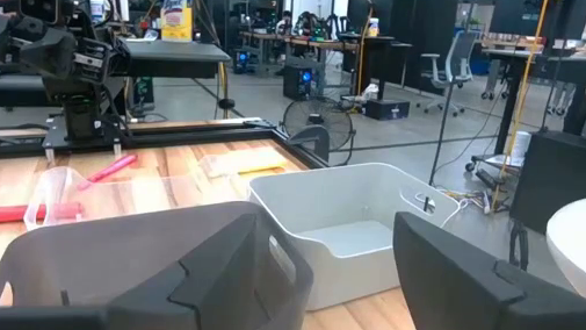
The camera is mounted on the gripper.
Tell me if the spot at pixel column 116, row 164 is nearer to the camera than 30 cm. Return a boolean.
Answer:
False
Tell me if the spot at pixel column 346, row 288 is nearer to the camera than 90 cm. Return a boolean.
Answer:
True
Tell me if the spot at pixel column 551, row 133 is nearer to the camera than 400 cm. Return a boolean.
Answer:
True
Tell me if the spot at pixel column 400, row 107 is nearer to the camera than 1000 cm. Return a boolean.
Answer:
True
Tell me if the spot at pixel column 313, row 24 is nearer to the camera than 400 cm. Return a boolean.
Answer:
False
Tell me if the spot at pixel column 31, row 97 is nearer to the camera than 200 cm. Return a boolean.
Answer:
True
